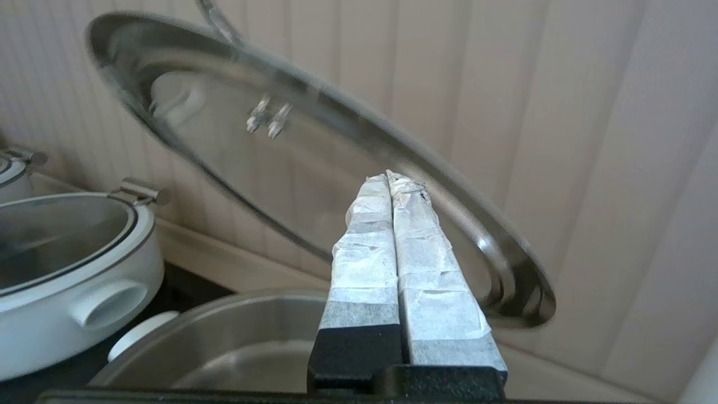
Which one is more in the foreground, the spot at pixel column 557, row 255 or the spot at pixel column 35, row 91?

The spot at pixel column 557, row 255.

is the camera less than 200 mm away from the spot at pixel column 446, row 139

No.

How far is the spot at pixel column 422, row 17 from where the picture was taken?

380 mm.

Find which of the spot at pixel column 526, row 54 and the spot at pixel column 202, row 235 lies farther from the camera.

The spot at pixel column 202, row 235.

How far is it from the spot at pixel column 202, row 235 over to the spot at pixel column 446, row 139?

523 mm.

